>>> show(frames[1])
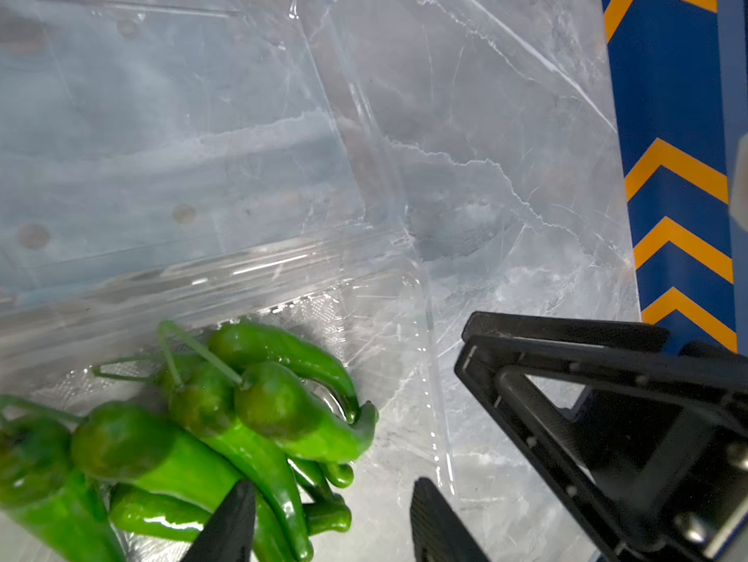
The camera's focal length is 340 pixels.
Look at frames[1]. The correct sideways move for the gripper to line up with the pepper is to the left.
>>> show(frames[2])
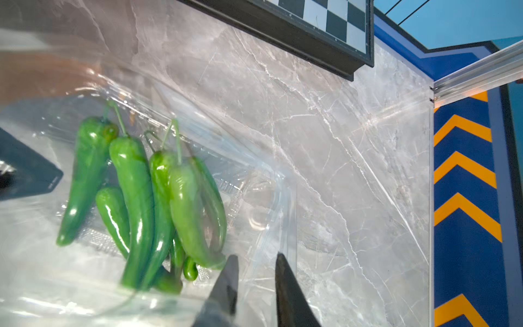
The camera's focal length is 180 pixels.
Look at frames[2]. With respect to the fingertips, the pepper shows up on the left side of the frame.
